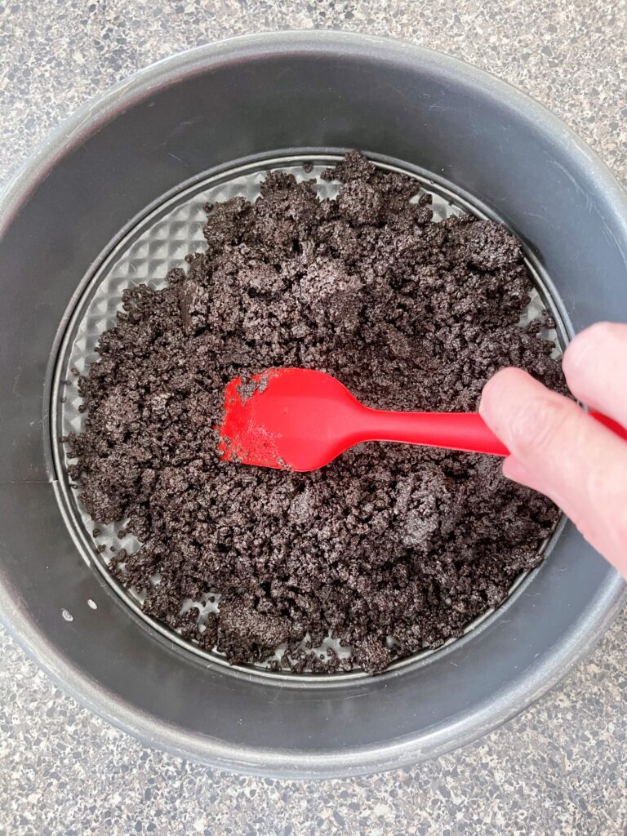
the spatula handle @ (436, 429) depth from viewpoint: 31.5 centimetres
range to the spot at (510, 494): 35.6 centimetres
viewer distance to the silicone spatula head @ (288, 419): 35.0 centimetres
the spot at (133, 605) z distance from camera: 38.2 centimetres
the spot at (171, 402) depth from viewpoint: 36.7 centimetres
